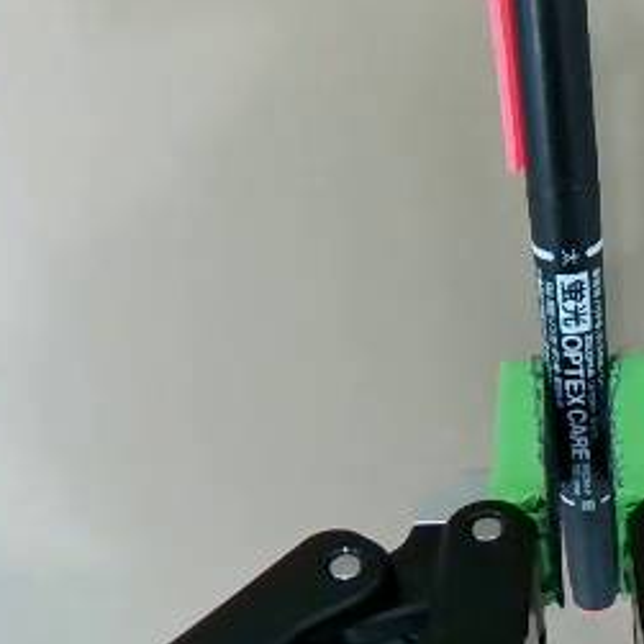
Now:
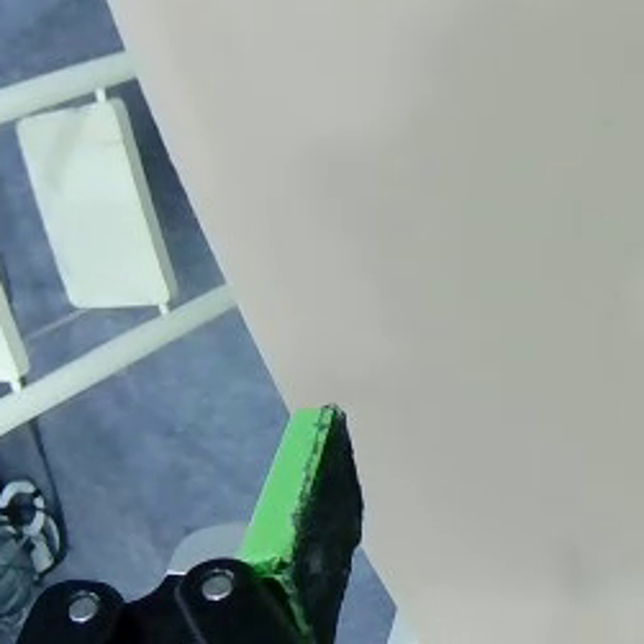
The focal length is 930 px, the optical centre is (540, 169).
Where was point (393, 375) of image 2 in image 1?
out of view
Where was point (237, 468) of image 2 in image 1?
hidden
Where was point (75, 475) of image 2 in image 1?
out of view
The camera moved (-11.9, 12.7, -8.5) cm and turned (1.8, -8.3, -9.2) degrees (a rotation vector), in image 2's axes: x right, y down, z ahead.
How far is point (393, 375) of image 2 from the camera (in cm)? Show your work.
In image 1: out of view, so can't triangulate
Depth by eye ≈ 35.4 cm
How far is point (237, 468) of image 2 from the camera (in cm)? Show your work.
In image 1: hidden, so can't triangulate
Depth by eye ≈ 148.1 cm
